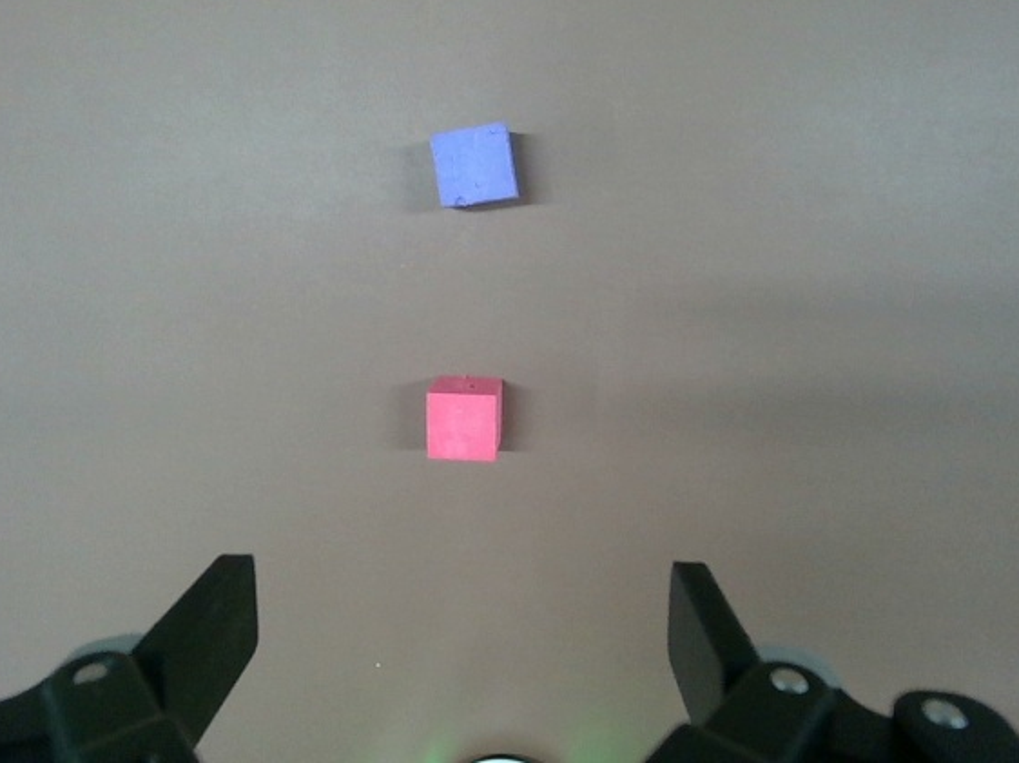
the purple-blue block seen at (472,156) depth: 0.561 meters.
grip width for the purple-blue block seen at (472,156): 0.061 meters.
